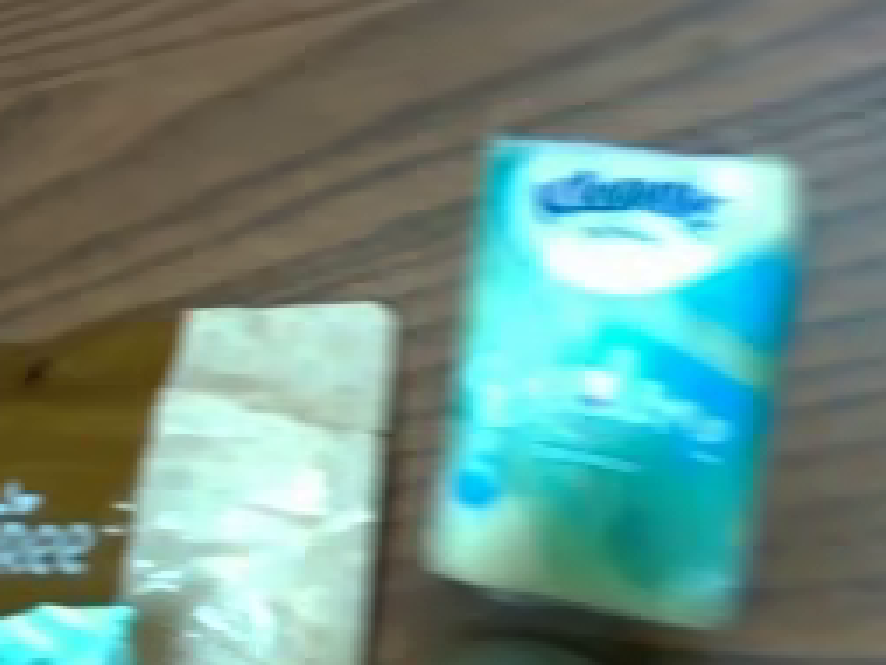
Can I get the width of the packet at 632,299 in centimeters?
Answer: 4.9 centimeters
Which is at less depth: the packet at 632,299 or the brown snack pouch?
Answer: the packet
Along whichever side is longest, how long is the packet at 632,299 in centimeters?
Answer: 7.2 centimeters
